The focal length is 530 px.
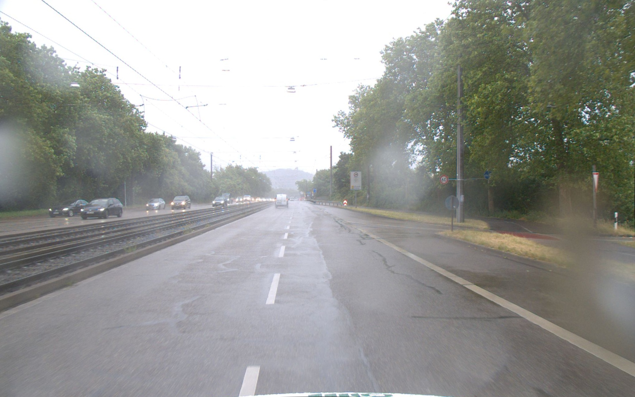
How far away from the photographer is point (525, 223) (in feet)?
113

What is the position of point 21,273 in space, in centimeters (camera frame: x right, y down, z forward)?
(-649, 160, 1151)

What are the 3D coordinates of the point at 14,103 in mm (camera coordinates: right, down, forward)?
(-26458, -7514, 45824)

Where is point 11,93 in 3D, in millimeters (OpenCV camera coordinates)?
(-26619, -8319, 45613)

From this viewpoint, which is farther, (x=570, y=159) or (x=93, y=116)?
(x=93, y=116)

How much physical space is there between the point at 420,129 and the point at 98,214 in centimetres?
3028

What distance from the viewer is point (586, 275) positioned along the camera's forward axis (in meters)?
10.5

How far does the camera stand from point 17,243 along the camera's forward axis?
17.9 meters

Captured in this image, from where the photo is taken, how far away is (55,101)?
5240 centimetres

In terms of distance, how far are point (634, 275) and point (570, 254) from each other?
3.29 meters

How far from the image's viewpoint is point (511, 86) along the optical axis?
31485 mm

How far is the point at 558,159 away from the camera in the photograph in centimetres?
3170

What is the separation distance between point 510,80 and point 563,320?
96.2 feet

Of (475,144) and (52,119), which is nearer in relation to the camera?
(475,144)

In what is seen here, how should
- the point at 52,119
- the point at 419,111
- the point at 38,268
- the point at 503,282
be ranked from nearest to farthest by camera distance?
the point at 503,282 → the point at 38,268 → the point at 419,111 → the point at 52,119

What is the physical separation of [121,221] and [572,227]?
24.9m

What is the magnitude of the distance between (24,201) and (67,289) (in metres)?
55.9

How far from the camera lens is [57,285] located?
8.47 metres

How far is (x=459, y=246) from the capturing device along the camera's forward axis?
1687 centimetres

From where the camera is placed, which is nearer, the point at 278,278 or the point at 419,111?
the point at 278,278

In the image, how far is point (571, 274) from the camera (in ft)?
35.3

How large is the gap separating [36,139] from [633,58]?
4536 centimetres

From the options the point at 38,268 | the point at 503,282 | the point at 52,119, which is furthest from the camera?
the point at 52,119
